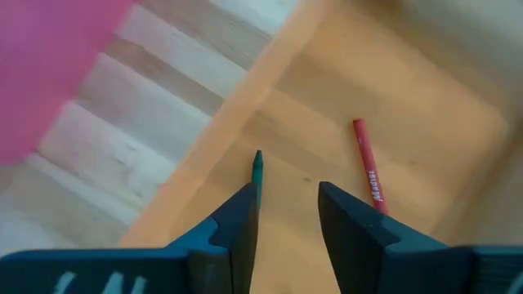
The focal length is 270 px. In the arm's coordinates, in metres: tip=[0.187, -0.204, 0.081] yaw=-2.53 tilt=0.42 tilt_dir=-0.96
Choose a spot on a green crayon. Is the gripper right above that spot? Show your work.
Green crayon: pixel (259, 167)
Going straight down, the gripper lands at: (280, 179)
Offset right in the image: about -0.015 m
Offset up in the image: about 0.010 m
Image right, in the arm's axes = (cos(yaw), sin(yaw)) = (cos(-2.53), sin(-2.53)) = (-0.819, -0.574)
Image up, in the arm's axes = (-sin(yaw), cos(yaw)) = (0.574, -0.819)
Move = offset right * image right + offset up * image up = -0.015 * (-0.819, -0.574) + 0.010 * (0.574, -0.819) = (0.018, 0.000) m
Target = tip + move = (0.187, -0.204) + (0.018, 0.000) = (0.205, -0.204) m
Distance to move = sqrt(0.018^2 + 0.000^2) = 0.018 m
Lined up (within 0.02 m)? 0.018 < 0.02, so yes
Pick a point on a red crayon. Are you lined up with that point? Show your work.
Red crayon: pixel (368, 167)
Going straight down, the gripper lands at: (280, 179)
Offset right in the image: about 0.066 m
Offset up in the image: about 0.010 m
Image right, in the arm's axes = (cos(yaw), sin(yaw)) = (cos(-2.53), sin(-2.53)) = (-0.819, -0.574)
Image up, in the arm's axes = (-sin(yaw), cos(yaw)) = (0.574, -0.819)
Move = offset right * image right + offset up * image up = 0.066 * (-0.819, -0.574) + 0.010 * (0.574, -0.819) = (-0.048, -0.046) m
Target = tip + move = (0.187, -0.204) + (-0.048, -0.046) = (0.139, -0.250) m
Distance to move = sqrt((-0.048)^2 + (-0.046)^2) = 0.066 m
Lined up (within 0.02 m)? 0.066 >= 0.02, so no
